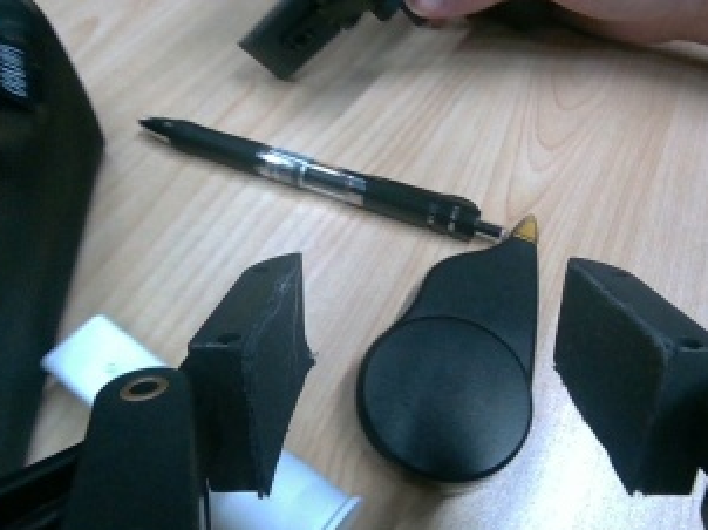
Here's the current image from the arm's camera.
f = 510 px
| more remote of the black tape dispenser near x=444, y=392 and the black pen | the black pen |
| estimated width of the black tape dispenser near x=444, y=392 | 1.8 inches |
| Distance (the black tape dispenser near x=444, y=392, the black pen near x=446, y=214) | 2.8 inches |
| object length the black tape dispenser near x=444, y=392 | 2.7 inches |
